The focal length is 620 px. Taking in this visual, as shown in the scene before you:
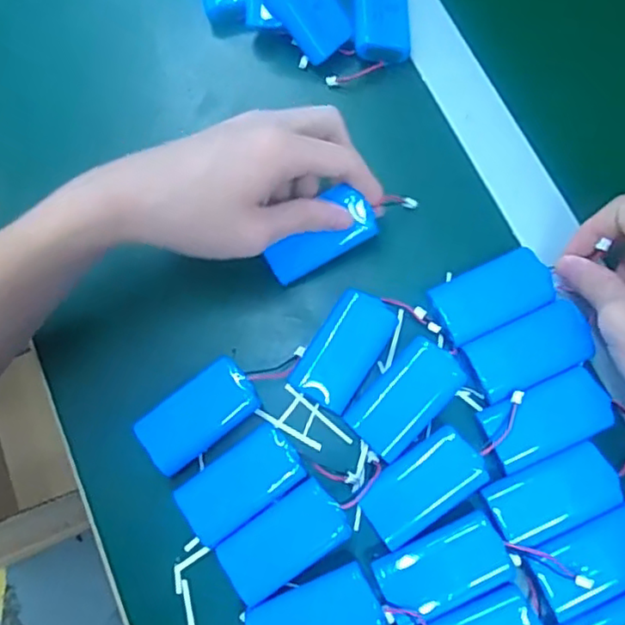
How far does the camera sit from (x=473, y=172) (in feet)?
1.305

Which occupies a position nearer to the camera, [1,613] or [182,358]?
[182,358]

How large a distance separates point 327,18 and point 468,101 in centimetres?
10.8

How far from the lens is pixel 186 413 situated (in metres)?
0.362

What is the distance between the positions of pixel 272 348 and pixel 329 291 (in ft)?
0.164

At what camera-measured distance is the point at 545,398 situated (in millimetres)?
349

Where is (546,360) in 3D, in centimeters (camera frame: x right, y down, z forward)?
(13.2, 2.7, 35.4)

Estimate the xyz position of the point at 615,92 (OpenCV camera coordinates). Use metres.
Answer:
(0.233, -0.170, 0.473)

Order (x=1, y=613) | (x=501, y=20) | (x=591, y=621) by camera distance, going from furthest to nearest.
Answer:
(x=1, y=613), (x=501, y=20), (x=591, y=621)

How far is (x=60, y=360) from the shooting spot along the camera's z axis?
1.269ft

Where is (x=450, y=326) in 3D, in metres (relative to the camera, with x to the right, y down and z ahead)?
(0.081, 0.008, 0.365)

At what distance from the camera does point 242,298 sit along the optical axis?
15.64 inches

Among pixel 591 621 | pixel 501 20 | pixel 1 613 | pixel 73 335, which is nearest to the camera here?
pixel 591 621

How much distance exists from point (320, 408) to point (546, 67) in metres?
0.333

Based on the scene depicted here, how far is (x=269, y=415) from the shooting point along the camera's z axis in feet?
1.208

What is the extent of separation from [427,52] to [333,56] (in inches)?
2.52

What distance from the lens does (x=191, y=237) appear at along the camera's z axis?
0.313 m

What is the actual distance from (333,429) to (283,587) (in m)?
0.088

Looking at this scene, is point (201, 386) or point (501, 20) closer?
point (201, 386)

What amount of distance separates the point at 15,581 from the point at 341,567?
0.914 metres

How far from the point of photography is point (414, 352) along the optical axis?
1.191 feet

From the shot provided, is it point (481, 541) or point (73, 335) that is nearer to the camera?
point (481, 541)

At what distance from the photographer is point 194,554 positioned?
1.166ft
